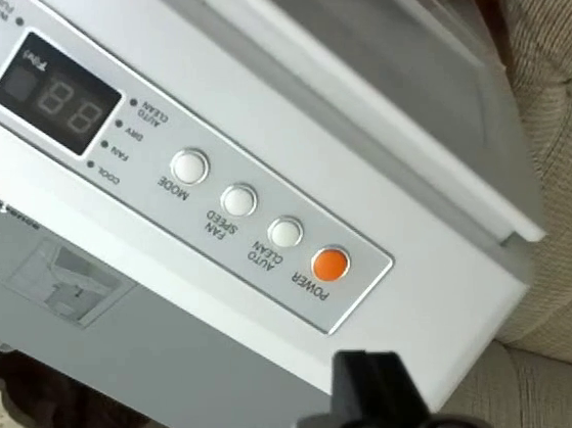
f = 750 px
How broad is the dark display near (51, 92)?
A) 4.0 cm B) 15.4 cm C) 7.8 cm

A

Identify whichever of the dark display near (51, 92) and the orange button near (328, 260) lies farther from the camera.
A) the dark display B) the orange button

B

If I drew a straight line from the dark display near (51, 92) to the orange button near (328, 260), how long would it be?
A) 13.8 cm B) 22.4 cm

A

